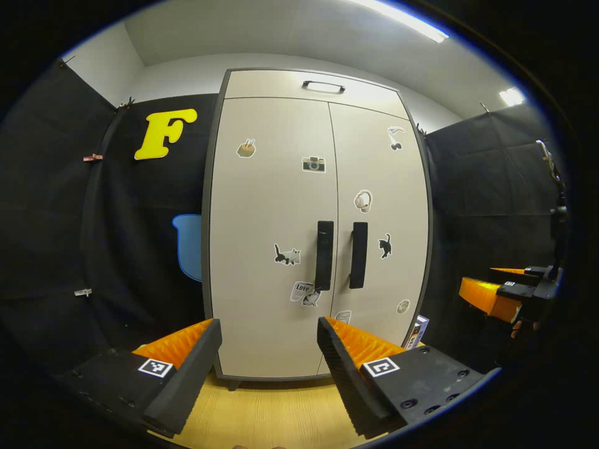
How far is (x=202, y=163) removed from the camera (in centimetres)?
71.2

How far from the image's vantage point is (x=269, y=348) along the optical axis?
37.8 centimetres

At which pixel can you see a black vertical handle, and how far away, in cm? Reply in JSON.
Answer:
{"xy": [324, 255], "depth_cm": 35.9}

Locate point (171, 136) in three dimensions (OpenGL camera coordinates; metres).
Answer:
(-0.549, 0.460, -0.675)

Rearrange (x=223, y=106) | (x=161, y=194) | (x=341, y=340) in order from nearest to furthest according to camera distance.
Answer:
(x=341, y=340) < (x=223, y=106) < (x=161, y=194)

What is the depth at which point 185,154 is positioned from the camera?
0.69m

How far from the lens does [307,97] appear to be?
1.304ft

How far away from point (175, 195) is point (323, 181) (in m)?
0.62

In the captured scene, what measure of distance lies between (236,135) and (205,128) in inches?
20.39

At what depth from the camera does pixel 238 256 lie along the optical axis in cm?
36.6

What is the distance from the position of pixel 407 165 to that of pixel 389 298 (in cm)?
36.7

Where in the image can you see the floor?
(268, 418)

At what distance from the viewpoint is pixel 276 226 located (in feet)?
1.25

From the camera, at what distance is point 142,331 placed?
619 millimetres

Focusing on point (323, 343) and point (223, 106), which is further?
point (223, 106)

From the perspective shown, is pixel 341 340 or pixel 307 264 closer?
pixel 341 340

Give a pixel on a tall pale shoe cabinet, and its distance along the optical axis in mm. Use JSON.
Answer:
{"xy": [268, 206], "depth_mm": 377}

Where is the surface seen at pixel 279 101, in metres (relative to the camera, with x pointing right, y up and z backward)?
(-0.033, 0.327, -0.386)

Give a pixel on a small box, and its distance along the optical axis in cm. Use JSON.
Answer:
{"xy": [417, 332], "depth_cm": 51.3}

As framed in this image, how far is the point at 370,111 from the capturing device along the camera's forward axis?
1.393ft

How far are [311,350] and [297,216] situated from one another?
364 mm
